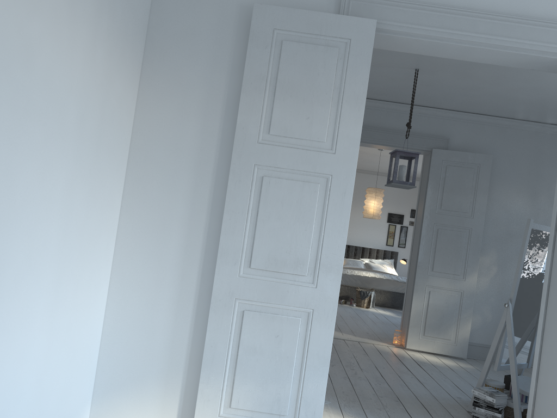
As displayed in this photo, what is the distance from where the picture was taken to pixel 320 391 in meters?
2.53

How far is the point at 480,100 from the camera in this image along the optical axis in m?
5.11

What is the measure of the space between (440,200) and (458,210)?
0.23m

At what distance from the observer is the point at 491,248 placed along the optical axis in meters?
5.64

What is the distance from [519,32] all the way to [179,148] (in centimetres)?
196

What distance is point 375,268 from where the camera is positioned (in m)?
10.4

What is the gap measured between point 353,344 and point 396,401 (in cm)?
180

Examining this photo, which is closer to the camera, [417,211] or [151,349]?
[151,349]

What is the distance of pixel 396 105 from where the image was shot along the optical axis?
559cm

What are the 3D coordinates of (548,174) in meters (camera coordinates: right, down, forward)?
(3.17, -0.50, 5.66)

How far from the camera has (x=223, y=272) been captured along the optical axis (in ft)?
8.37

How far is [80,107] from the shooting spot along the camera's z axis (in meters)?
1.98

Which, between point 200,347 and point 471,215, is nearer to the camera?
point 200,347

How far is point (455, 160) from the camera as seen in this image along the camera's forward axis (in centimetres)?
556

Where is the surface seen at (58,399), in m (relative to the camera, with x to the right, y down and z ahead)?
(-0.99, 0.82, 2.17)

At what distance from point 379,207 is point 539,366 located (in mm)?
5588

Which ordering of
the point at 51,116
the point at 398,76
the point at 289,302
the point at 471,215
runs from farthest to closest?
the point at 471,215, the point at 398,76, the point at 289,302, the point at 51,116

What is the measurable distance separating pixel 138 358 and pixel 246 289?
2.31 feet

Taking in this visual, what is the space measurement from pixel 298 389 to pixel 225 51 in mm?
1866

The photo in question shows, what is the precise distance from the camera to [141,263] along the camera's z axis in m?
2.63

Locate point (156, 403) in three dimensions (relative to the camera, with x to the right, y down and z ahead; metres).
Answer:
(-0.66, 1.00, 2.61)

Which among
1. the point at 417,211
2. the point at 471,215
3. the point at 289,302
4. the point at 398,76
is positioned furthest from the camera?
the point at 417,211

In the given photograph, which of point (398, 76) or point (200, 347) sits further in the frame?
point (398, 76)
